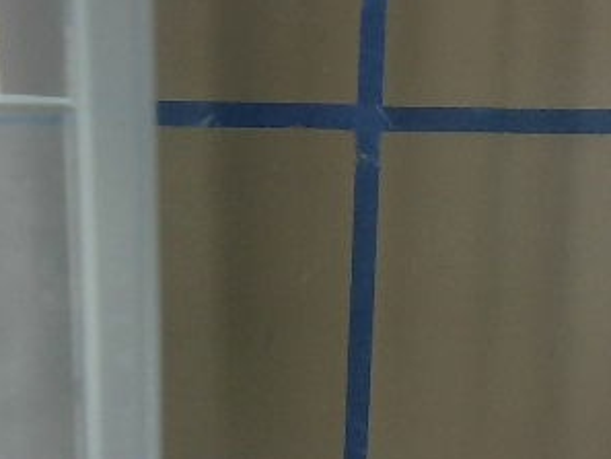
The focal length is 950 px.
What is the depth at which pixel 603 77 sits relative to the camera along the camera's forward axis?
363mm

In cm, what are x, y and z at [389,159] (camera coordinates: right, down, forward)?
(3.3, -2.7, 37.1)

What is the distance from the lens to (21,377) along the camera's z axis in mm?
396

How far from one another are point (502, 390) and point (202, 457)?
0.128 metres

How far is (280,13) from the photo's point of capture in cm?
35.5

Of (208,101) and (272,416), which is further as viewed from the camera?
(272,416)

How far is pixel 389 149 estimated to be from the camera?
370mm

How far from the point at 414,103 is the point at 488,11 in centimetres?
4.5

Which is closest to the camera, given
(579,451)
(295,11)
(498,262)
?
(295,11)

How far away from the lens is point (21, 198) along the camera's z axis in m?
0.374

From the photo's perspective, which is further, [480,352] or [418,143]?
[480,352]

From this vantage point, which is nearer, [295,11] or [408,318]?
[295,11]

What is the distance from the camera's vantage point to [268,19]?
0.355 metres

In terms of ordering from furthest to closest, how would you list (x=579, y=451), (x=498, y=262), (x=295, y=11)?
(x=579, y=451) > (x=498, y=262) > (x=295, y=11)

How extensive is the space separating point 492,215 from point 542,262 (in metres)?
0.029

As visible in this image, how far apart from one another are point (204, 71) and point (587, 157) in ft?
0.506

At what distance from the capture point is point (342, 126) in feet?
1.206

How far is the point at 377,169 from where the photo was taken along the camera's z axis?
0.373 m

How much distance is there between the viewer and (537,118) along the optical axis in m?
0.367

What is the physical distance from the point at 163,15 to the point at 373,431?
19.0cm

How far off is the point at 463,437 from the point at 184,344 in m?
0.123

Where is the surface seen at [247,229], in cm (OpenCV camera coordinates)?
(-2.3, 0.0, 37.9)

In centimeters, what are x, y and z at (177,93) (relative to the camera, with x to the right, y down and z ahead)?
(-4.8, -5.2, 36.3)
